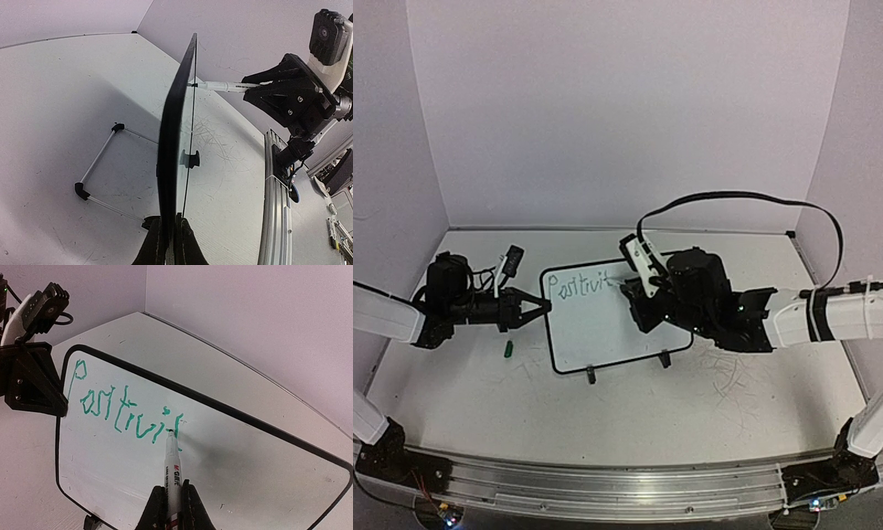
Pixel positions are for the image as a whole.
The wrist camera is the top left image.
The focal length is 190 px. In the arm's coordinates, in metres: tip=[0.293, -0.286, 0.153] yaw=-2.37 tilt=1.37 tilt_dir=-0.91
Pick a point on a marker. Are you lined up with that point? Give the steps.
Marker: pixel (220, 86)
Going straight down, the gripper lands at: (109, 260)
Offset right in the image ≈ 0.028 m
Offset up in the image ≈ 0.118 m
Image right, in the arm's axes = (cos(yaw), sin(yaw)) = (cos(-2.37), sin(-2.37)) = (-0.717, -0.697)
Image up, in the arm's axes = (-sin(yaw), cos(yaw)) = (0.697, -0.717)
Move = offset right · image right + offset up · image up = 0.028 · (-0.717, -0.697) + 0.118 · (0.697, -0.717) = (0.062, -0.104) m
Goal = tip + move = (0.293, -0.286) + (0.062, -0.104) = (0.355, -0.390) m
Length of the move = √(0.062² + (-0.104)²) = 0.121 m
Lined up (within 0.02 m)? 0.121 ≥ 0.02, so no
